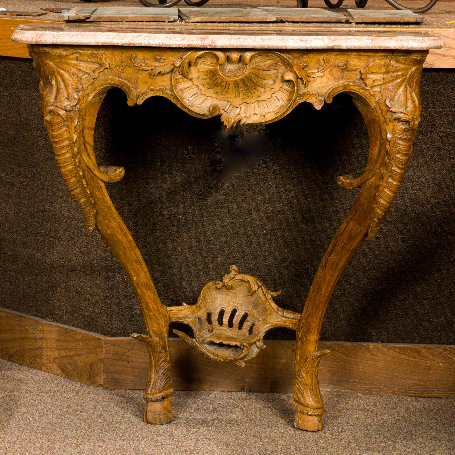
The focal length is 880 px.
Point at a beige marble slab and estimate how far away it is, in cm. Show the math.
Pixel: (225, 39)
Edge pixels: (11, 36), (441, 42)
Apparent span = √((441 - 11)² + (42 - 36)²) = 430 px
Real span ≈ 81.9 cm
Distance = focal length · real span / apparent span = 880 · 81.9 / 430 = 167.6 cm
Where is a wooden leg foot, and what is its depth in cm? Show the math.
Pixel: (159, 411)
Edge pixels: (143, 419), (171, 405)
Apparent span = √((171 - 143)² + (419 - 405)²) = 31 px
Real span ≈ 7.3 cm
Distance = focal length · real span / apparent span = 880 · 7.3 / 31 = 207.2 cm
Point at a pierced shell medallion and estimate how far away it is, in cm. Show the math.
Pixel: (232, 318)
Edge pixels: (174, 331), (298, 313)
Apparent span = √((298 - 174)² + (331 - 313)²) = 125 px
Real span ≈ 29.4 cm
Distance = focal length · real span / apparent span = 880 · 29.4 / 125 = 207.0 cm
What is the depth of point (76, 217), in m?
2.176
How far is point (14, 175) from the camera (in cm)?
222.9
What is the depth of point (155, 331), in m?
2.049
